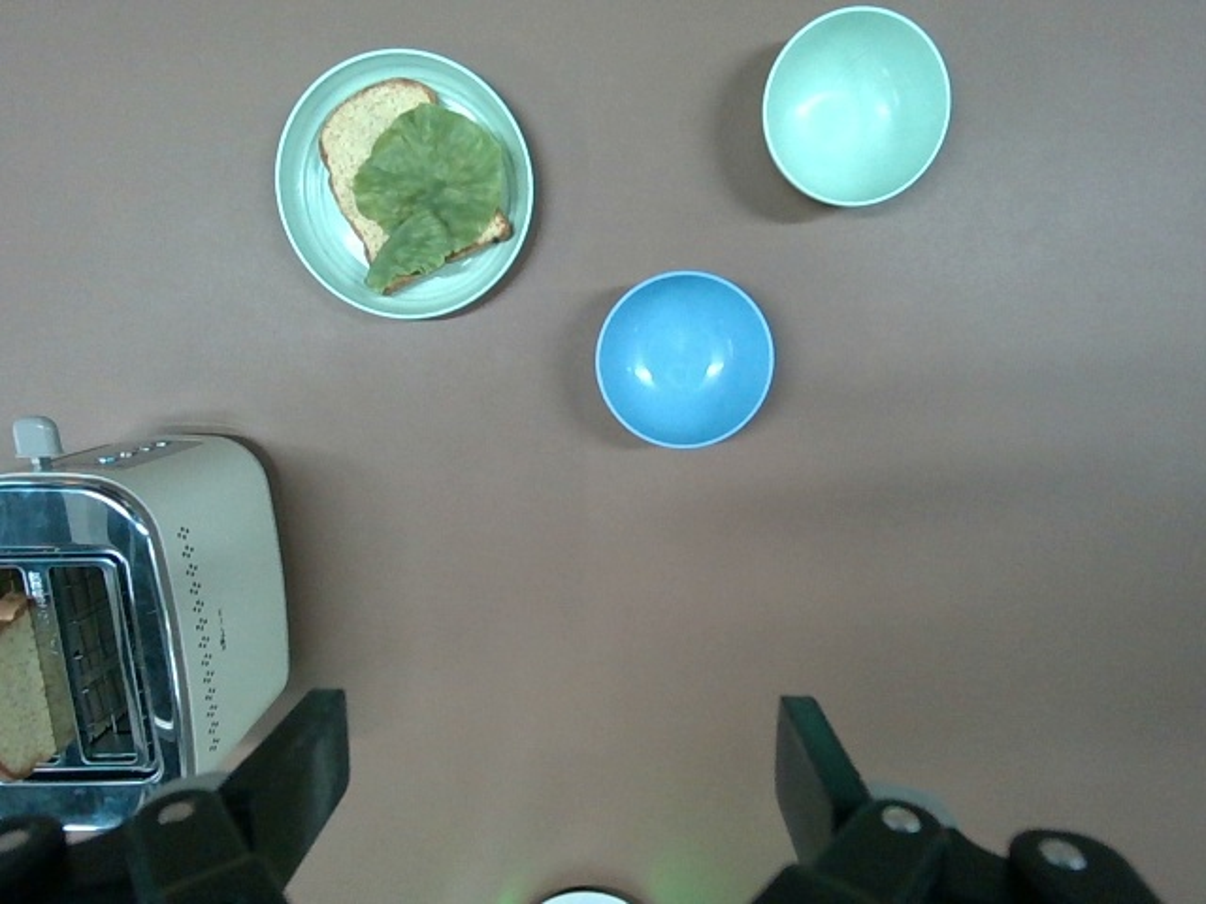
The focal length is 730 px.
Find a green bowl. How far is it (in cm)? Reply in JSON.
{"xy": [856, 102], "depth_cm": 55.9}
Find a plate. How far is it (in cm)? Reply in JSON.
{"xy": [321, 234], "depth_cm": 57.5}
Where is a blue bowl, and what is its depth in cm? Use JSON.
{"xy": [684, 356], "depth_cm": 59.5}
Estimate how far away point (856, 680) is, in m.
0.663
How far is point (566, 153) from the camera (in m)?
0.578
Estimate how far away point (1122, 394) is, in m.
0.612
